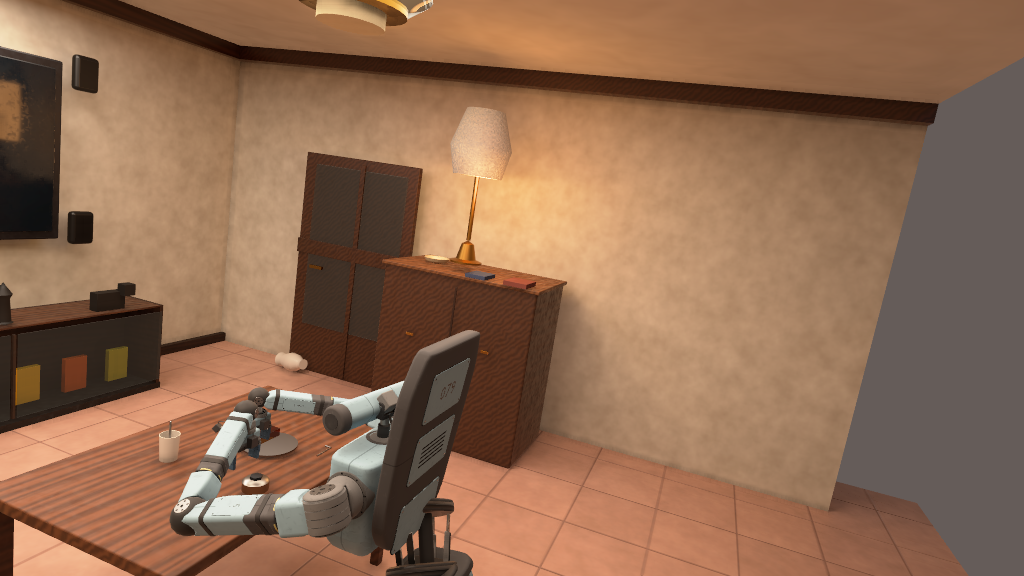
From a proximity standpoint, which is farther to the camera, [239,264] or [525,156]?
[239,264]

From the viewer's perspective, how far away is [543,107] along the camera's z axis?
497.4 centimetres

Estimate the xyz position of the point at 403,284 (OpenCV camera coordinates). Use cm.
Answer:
(-85.0, -2.7, 457.6)

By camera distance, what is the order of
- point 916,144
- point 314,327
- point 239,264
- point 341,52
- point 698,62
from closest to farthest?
1. point 698,62
2. point 916,144
3. point 341,52
4. point 314,327
5. point 239,264

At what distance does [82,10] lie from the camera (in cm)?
448.9

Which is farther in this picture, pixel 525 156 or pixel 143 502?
pixel 525 156

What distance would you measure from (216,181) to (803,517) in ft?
20.142

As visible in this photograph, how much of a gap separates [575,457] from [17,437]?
3.930 meters

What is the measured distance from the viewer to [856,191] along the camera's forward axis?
14.007 ft

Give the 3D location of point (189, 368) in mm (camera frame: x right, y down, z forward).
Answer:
(-3020, 754, 5470)

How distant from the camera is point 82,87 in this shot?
14.402 feet

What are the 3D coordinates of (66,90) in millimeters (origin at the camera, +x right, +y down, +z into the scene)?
(-3427, -1519, 4493)

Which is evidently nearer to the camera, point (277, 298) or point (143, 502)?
point (143, 502)

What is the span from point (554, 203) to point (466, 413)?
6.278 feet

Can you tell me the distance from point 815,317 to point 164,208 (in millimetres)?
5748

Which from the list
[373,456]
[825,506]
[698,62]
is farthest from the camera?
[825,506]

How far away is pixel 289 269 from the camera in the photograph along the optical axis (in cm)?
603.0

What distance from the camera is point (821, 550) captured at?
397.5 centimetres

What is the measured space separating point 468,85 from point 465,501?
11.368 ft

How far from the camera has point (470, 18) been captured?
363.8 centimetres

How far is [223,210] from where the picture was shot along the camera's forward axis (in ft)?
20.125

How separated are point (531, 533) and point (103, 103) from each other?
474.0cm

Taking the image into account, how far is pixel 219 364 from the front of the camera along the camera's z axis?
5.686 metres
